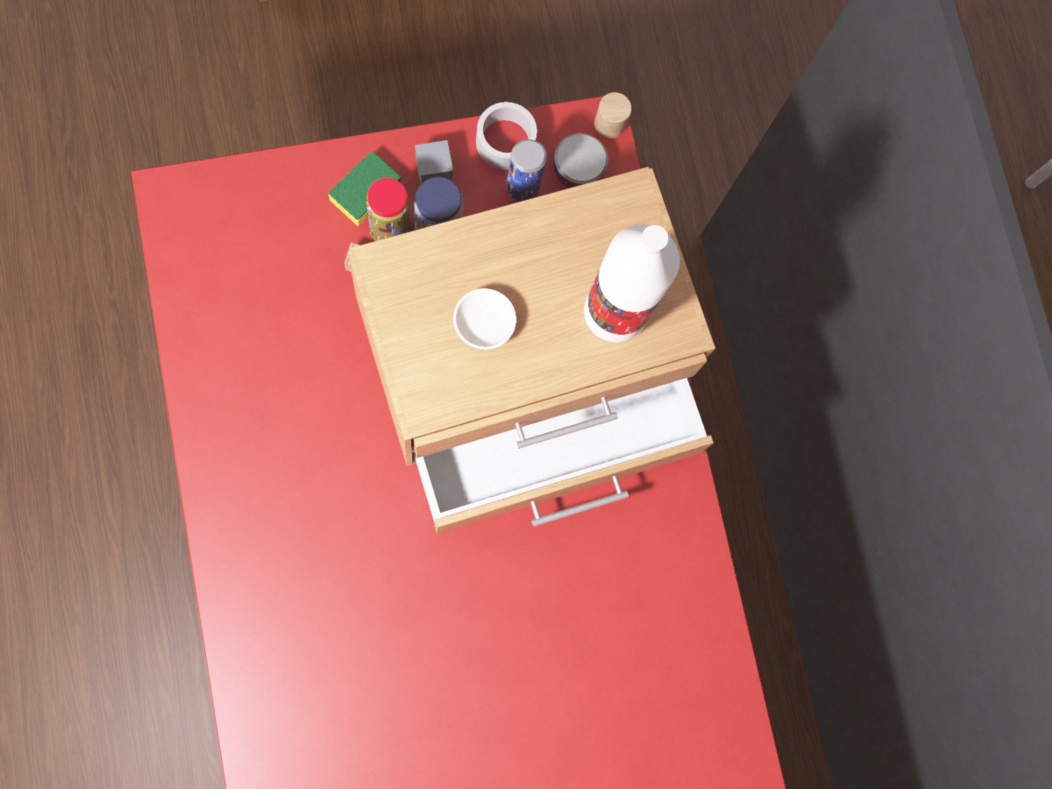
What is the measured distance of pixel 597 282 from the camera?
1629mm

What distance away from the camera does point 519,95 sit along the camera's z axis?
3.041 meters

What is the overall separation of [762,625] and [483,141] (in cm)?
135.8

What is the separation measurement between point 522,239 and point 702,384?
123.3 cm

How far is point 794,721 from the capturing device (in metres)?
2.785

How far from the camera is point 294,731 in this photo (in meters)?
1.838

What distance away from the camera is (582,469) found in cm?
193.8

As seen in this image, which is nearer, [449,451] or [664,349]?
[664,349]

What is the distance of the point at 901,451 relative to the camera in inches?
81.30

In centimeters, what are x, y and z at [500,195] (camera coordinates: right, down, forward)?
(-4.1, -31.5, 203.1)

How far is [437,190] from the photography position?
1889mm

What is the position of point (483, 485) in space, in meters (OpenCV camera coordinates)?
(-0.064, 0.136, 1.921)

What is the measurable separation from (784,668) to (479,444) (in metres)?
1.201

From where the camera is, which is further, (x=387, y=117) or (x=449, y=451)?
(x=387, y=117)

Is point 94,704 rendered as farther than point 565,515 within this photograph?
Yes

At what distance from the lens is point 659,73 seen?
3.080 m

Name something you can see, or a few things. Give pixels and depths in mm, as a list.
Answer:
- can (526, 170): 1902 mm

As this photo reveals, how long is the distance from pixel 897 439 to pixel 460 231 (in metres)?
0.810
